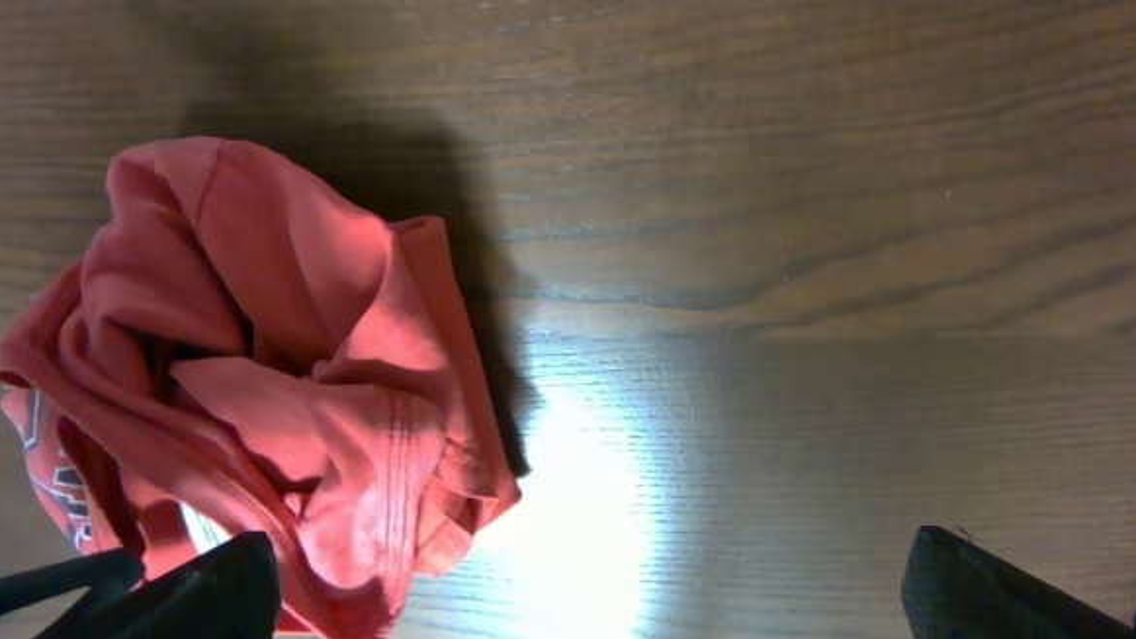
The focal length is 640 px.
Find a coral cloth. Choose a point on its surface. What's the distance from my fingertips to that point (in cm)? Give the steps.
Where the fingertips would meet: at (584, 581), depth ≈ 9.5 cm
Coral cloth: at (237, 370), depth ≈ 24.1 cm
Forward = object depth − fingertip depth = 24.1 − 9.5 = 14.6 cm
Right of the fingertips ≈ -13.3 cm
Down from the fingertips ≈ -2.6 cm
Straight-line distance = √(forward² + right² + down²) = √(14.6² + (-13.3)² + (-2.6)²) = 19.9 cm
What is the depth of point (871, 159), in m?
0.252
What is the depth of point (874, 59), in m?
0.241
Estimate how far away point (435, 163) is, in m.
0.275
